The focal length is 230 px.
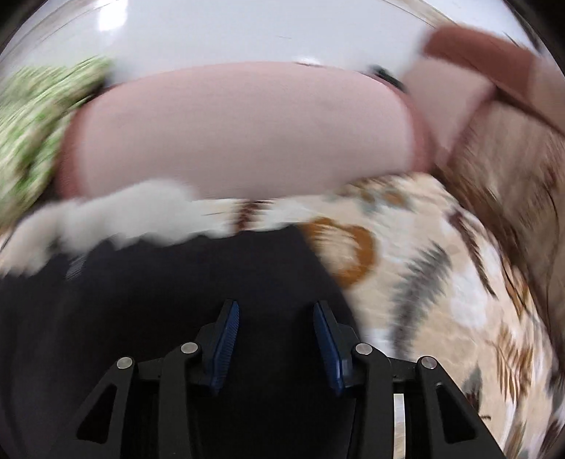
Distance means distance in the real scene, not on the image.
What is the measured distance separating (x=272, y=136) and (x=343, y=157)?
0.129 metres

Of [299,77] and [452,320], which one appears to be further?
[299,77]

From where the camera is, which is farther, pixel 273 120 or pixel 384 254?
pixel 273 120

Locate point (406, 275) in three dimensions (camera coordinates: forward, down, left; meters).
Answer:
(0.250, 0.055, -0.157)

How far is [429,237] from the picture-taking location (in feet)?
1.002

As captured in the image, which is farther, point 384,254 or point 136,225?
point 384,254

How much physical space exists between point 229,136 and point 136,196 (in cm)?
17.8

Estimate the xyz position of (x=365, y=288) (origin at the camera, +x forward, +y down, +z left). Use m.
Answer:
(0.234, 0.065, -0.094)

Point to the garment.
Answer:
(151, 294)

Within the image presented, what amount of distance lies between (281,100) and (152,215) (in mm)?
268

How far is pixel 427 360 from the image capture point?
2.31 inches

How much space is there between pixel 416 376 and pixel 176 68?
659mm

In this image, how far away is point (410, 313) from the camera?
20.9cm

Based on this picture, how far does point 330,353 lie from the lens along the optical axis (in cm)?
7.5

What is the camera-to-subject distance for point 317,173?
0.372 m

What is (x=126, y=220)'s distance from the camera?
16.8cm

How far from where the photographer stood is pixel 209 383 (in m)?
0.056

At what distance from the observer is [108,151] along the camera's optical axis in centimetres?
26.5
